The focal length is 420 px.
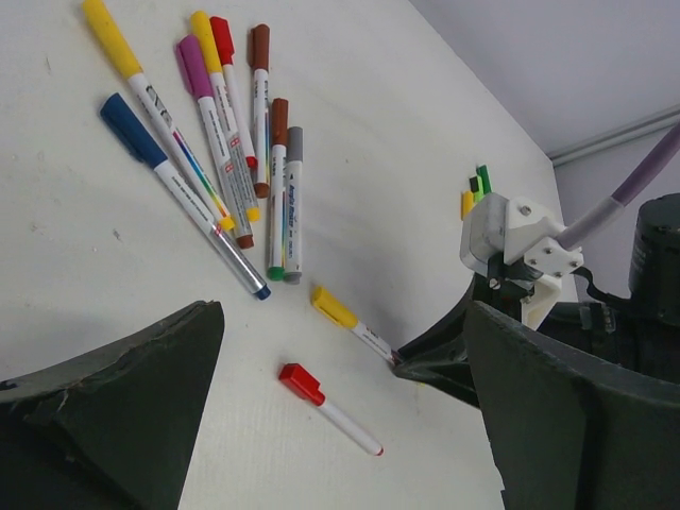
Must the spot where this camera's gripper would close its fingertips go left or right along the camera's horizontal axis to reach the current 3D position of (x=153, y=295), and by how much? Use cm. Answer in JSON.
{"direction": "left", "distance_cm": 9.9}

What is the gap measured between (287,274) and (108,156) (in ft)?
0.41

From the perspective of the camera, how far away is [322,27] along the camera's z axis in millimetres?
390

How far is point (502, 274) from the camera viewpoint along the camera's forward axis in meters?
0.21

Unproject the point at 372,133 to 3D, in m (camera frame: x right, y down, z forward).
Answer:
(0.031, -0.123, 0.407)

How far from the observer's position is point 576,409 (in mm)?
76

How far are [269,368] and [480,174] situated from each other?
432 millimetres

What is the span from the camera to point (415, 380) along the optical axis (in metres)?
0.34

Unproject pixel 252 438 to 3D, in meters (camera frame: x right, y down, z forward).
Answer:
(-0.051, 0.104, 0.240)

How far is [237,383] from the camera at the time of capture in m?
0.24

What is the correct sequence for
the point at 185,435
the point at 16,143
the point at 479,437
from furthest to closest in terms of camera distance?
the point at 479,437 → the point at 16,143 → the point at 185,435

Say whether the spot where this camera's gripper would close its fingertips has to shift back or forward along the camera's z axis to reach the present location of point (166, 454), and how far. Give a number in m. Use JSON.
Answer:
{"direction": "back", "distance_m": 0.044}

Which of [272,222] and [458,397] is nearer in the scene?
[272,222]

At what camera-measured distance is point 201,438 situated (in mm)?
219

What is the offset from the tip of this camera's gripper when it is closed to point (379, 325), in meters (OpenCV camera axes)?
(0.033, 0.037, 0.197)

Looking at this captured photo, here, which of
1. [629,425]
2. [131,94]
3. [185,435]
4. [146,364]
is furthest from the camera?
[131,94]

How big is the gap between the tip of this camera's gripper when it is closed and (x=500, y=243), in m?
0.10

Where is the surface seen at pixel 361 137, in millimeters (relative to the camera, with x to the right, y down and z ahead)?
(20, -115, 393)

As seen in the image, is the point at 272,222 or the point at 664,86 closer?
the point at 272,222

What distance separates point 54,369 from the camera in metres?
0.09

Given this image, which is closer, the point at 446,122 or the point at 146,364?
the point at 146,364

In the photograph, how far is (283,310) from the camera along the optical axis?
279mm

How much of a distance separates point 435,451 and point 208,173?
293 mm

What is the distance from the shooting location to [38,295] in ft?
0.60

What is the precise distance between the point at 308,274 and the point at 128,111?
15.2 cm

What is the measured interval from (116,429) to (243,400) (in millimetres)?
167

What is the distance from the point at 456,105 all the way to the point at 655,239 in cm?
42.6
